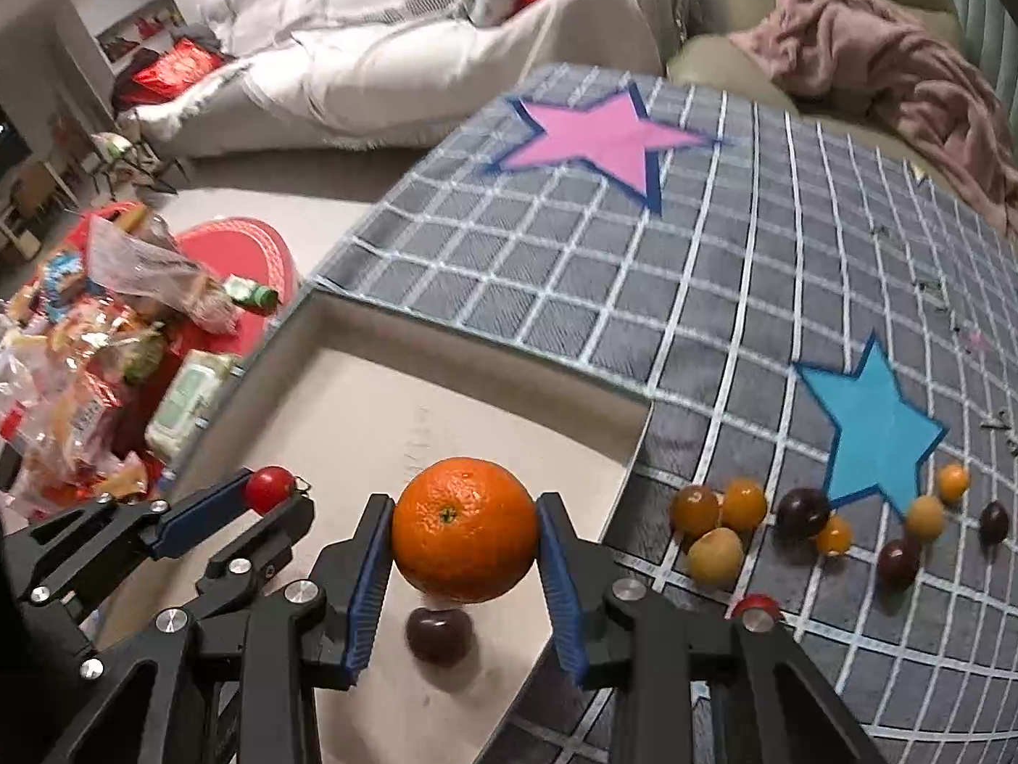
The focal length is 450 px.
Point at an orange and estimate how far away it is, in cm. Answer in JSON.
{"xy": [464, 528], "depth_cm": 10.0}
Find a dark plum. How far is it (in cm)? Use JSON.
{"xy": [439, 635], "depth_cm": 15.9}
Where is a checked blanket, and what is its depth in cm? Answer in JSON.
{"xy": [618, 278], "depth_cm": 25.7}
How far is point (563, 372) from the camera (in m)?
0.199
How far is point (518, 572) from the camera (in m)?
0.103
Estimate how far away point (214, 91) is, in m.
1.310
